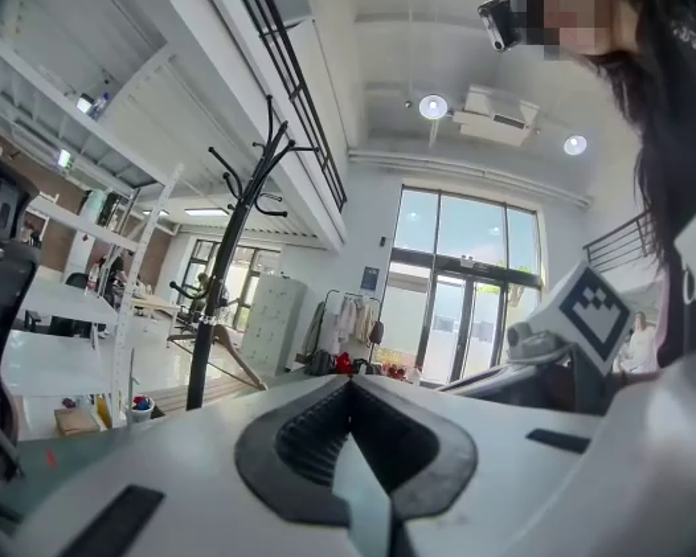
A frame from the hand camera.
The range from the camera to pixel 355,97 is 3.3m.
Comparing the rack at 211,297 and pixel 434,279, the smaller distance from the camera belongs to the rack at 211,297.
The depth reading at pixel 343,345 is 3.6m.
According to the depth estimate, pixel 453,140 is 3.9m from the camera.
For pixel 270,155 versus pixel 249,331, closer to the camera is pixel 270,155.
